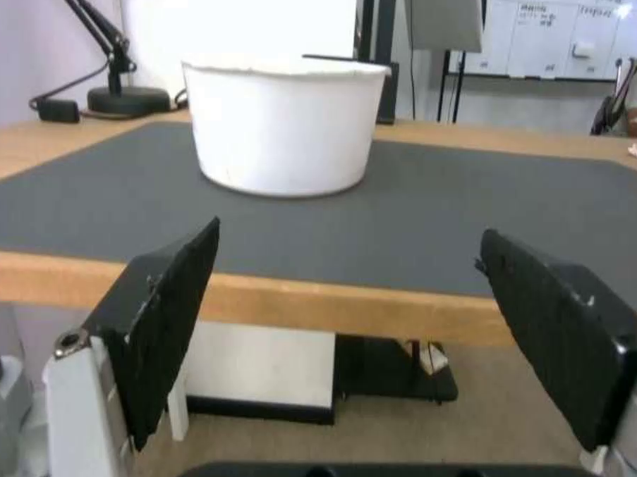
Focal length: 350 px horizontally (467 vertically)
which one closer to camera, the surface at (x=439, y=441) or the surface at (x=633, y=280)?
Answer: the surface at (x=633, y=280)
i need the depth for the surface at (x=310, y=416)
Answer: 1137 mm
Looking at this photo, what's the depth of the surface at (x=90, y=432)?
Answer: 63 mm
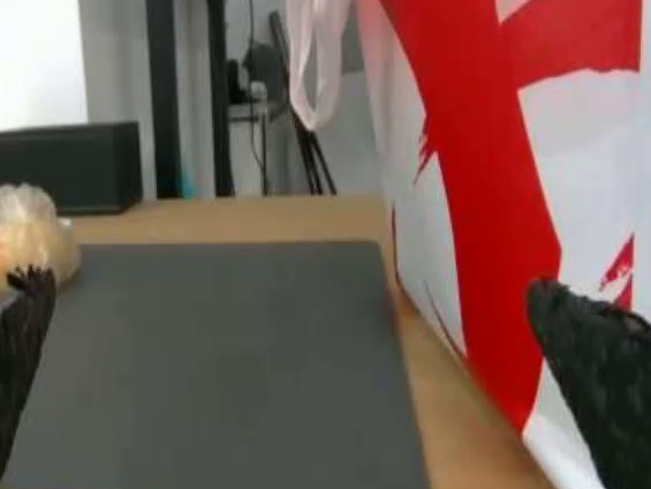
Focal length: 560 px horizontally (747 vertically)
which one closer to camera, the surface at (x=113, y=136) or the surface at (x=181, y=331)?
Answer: the surface at (x=181, y=331)
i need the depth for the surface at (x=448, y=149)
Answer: 271 mm
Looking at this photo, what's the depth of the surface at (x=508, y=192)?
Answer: 245 mm
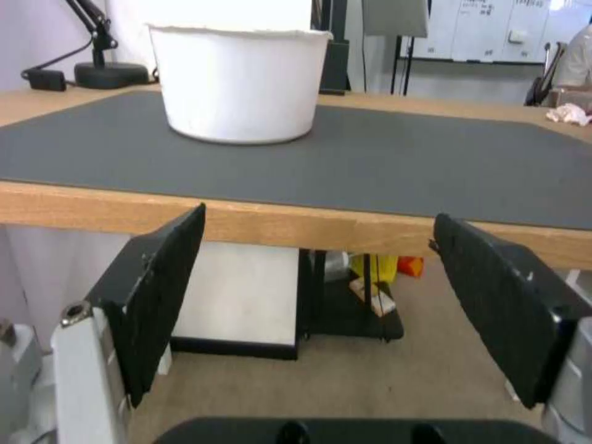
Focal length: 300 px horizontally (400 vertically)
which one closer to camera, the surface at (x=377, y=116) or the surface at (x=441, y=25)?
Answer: the surface at (x=377, y=116)
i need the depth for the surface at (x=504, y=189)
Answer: 299 mm
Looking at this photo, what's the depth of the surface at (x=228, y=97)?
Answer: 319 mm
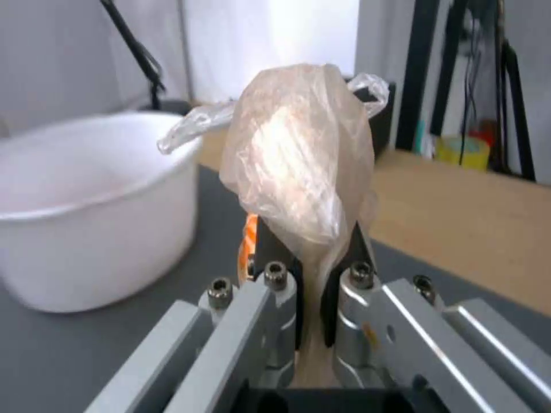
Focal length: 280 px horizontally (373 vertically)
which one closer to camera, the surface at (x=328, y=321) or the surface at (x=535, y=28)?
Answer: the surface at (x=328, y=321)
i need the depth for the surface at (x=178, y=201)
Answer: 290 mm
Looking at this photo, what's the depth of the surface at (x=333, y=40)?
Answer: 603 mm
